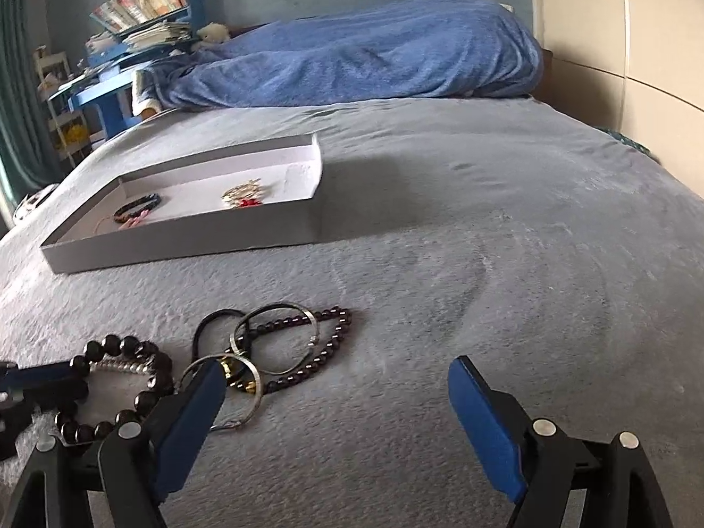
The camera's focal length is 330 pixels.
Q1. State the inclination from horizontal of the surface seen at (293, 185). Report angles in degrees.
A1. 3

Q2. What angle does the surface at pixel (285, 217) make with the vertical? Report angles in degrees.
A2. 2

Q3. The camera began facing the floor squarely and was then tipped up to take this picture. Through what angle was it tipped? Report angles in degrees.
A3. 53

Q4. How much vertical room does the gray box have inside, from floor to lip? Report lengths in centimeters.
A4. 3.4

